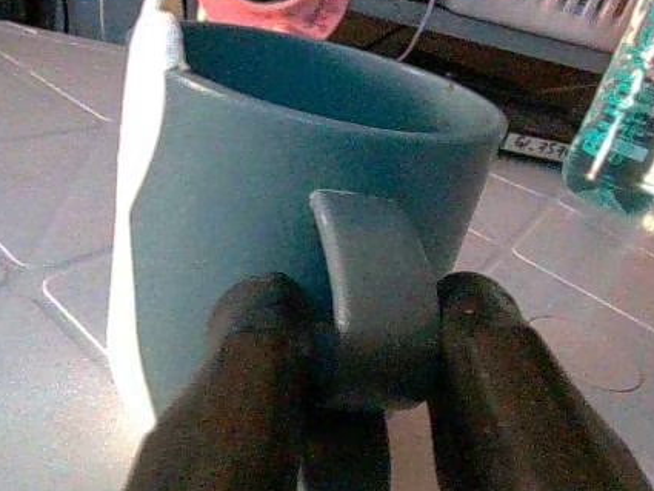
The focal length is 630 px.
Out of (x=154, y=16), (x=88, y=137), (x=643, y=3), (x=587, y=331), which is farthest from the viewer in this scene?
(x=643, y=3)

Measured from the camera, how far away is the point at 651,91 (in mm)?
418

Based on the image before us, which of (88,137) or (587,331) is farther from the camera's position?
(88,137)

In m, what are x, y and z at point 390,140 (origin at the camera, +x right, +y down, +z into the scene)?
(0.010, -0.016, 0.098)

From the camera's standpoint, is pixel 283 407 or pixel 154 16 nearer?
pixel 283 407

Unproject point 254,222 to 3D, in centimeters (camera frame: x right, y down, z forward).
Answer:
(-1.2, -0.4, 10.2)

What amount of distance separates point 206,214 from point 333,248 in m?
0.027

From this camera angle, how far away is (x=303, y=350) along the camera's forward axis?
0.260ft

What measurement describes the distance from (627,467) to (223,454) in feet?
0.132

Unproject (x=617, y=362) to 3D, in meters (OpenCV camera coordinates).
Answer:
(0.108, 0.044, 0.234)

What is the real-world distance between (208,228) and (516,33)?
594 millimetres

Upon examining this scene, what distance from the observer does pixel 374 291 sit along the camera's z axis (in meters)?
0.085

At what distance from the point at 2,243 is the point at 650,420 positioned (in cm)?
22.8

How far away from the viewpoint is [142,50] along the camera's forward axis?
11.8 cm

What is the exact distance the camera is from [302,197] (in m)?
0.099

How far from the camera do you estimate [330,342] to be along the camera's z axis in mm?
81

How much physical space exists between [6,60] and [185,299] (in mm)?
381

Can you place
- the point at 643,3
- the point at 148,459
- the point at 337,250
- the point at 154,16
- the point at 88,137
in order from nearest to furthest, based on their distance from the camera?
the point at 148,459
the point at 337,250
the point at 154,16
the point at 88,137
the point at 643,3

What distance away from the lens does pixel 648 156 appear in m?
0.433

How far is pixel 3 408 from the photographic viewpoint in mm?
149

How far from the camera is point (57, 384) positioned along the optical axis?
0.160 m

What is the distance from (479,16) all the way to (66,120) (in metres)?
0.426

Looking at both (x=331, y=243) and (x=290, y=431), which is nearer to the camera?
(x=290, y=431)
